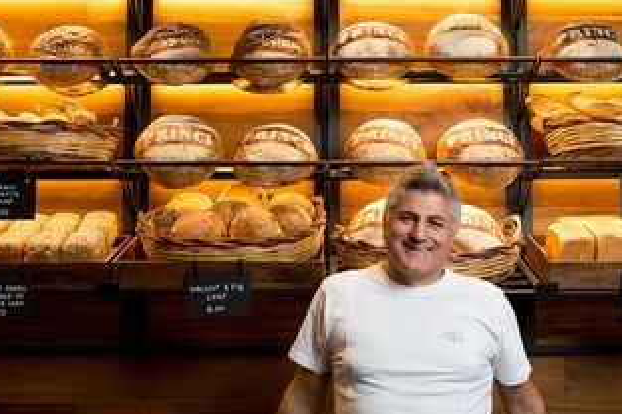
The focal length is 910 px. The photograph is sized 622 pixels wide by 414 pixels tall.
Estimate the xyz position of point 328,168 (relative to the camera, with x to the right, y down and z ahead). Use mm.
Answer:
(52, -114, 2646)

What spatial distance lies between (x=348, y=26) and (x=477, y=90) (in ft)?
1.85

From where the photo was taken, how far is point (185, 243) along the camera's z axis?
252 centimetres

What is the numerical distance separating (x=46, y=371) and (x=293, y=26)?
142cm

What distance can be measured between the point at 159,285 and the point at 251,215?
1.05ft

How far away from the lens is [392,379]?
6.51ft

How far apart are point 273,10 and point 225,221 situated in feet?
2.88

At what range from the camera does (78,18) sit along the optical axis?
10.3ft

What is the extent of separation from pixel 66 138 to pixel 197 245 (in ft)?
1.61

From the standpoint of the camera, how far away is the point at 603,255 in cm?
259

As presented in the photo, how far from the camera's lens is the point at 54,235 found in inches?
104

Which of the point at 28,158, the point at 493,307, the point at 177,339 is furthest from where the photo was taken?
the point at 177,339

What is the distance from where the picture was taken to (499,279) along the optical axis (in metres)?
2.59

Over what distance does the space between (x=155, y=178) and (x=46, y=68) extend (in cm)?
47

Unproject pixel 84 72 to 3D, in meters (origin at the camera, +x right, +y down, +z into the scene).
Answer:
(-0.68, -0.40, 2.71)

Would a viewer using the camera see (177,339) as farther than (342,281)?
Yes

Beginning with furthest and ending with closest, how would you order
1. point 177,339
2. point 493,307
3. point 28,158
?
point 177,339
point 28,158
point 493,307

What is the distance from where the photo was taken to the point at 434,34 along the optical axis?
2.76 metres

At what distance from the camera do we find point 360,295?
6.76ft

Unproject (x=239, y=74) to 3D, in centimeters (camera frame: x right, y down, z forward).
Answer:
(-22, -41, 276)

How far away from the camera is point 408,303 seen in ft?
6.67

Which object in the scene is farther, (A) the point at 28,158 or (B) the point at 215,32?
(B) the point at 215,32

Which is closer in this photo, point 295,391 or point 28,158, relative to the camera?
point 295,391
